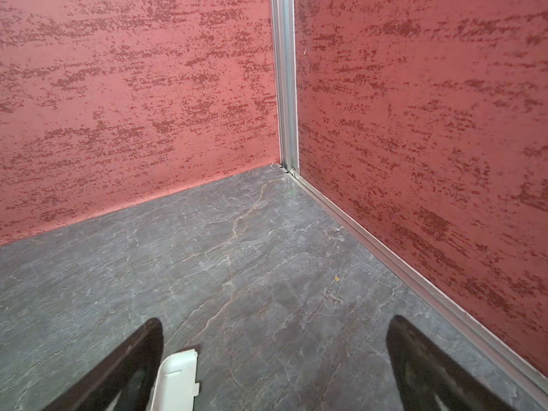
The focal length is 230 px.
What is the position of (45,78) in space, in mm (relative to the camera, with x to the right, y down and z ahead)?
(-328, -171, 322)

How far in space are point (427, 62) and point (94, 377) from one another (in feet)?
1.04

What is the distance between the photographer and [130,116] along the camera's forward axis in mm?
389

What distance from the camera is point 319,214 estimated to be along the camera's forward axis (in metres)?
0.36

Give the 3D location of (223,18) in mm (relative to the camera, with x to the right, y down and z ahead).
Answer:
(-86, -298, 384)

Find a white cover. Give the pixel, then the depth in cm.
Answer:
(176, 380), 19.7 cm

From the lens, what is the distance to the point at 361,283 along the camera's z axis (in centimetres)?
26.0

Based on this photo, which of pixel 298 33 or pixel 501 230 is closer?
pixel 501 230

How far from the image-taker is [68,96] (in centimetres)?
34.2

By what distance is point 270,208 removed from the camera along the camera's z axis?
0.38 meters

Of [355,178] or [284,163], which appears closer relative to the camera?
[355,178]

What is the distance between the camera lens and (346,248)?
0.987ft

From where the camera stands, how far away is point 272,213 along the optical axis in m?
0.37

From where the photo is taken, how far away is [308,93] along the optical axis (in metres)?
0.43

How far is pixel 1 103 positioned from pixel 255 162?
0.41 metres

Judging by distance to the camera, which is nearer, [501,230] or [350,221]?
[501,230]

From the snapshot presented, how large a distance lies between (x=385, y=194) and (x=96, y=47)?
46.6cm

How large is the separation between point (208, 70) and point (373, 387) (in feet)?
1.54
